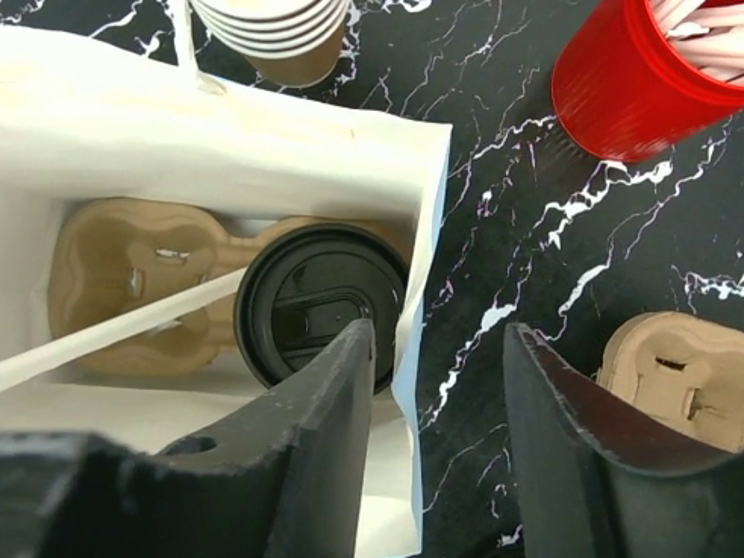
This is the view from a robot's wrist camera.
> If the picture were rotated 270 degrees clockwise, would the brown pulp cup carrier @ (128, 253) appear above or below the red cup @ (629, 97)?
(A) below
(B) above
A
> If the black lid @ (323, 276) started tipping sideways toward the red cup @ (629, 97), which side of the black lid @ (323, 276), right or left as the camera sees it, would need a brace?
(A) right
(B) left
A
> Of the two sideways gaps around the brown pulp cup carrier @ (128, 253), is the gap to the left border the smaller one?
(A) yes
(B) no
A
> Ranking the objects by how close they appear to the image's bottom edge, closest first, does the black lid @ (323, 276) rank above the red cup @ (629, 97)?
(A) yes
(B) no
A
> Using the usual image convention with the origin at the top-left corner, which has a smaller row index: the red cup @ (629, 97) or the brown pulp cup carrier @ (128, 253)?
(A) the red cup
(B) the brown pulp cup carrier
A
